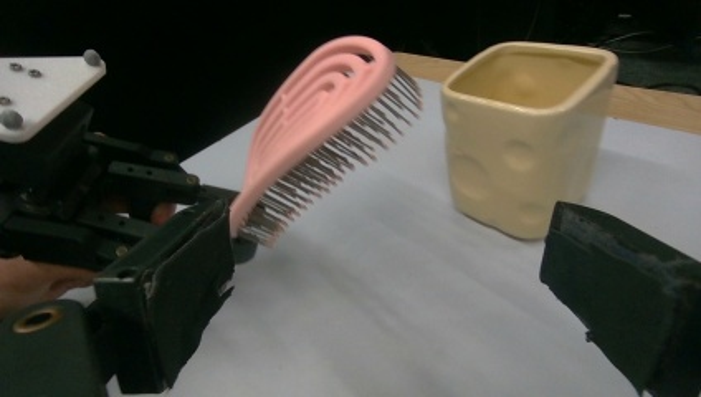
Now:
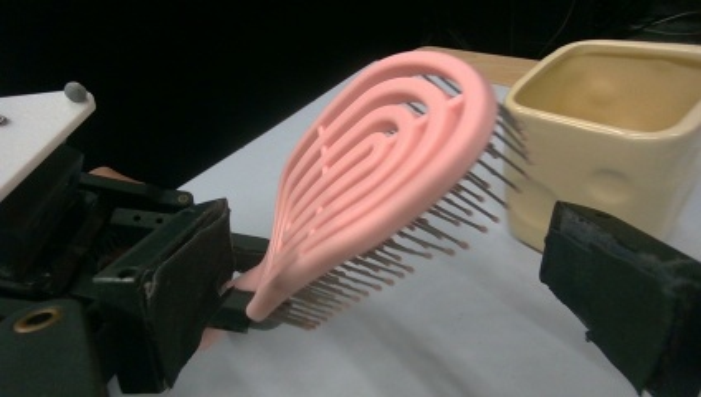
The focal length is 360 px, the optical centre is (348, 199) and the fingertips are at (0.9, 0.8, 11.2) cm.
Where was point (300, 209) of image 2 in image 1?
[266, 154]
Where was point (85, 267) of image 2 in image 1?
[88, 202]
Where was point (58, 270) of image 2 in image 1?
[67, 201]
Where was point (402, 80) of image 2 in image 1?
[340, 56]
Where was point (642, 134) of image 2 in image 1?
[539, 110]
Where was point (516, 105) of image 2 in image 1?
[449, 90]
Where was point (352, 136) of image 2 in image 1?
[305, 97]
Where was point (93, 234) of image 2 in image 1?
[95, 177]
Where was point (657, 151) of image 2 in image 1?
[549, 124]
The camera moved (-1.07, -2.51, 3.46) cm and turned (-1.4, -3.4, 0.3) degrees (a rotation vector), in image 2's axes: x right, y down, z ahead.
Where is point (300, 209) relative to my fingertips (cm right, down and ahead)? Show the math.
Match in image 1: (266, 154)
Lens distortion: small
With the camera's turn undone = (266, 154) rotated by (1.4, 3.4, -0.3) degrees = (288, 146)
Shift in y = 146 − 209 = -63 px
Pixels from centre = 146 − 199 = -53 px
Depth = (focal length × move down − pixels from centre × move ahead) / shift = (360 × (-2.51) − (-53) × 3.46) / (-63) = (-903.6 − (-183.38)) / (-63) = -720.22 / (-63) = 11.4 cm
Right of the camera = (x − centre x) × depth / focal length = (300 − 348) × 11.4 / 360 = -1.5 cm
Down from the camera = (y − centre y) × depth / focal length = (209 − 199) × 11.4 / 360 = 0.3 cm
Offset = (right, down, depth) − fingertips = (-1.5, 0.3, 11.4) − (0.9, 0.8, 11.2) = (-2.4, -0.5, 0.2) cm
Between the fingers? maybe
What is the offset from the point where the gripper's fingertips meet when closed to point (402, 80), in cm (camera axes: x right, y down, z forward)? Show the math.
Match in image 1: (340, 56)
Lens distortion: small
With the camera's turn undone = (340, 56) rotated by (1.4, 3.4, -0.3) degrees = (361, 46)
Shift in x = 361 − 402 = -41 px
Pixels from centre = 361 − 348 = 13 px
Depth = (focal length × move right − pixels from centre × move ahead) / shift = (360 × (-1.07) − 13 × 3.46) / (-41) = (-385.2 − 44.98) / (-41) = -430.18 / (-41) = 10.5 cm
Right of the camera = (x − centre x) × depth / focal length = (402 − 348) × 10.5 / 360 = 1.6 cm
Down from the camera = (y − centre y) × depth / focal length = (80 − 199) × 10.5 / 360 = -3.5 cm
Offset = (right, down, depth) − fingertips = (1.6, -3.5, 10.5) − (0.9, 0.8, 11.2) = (0.7, -4.3, -0.7) cm
Between the fingers? no
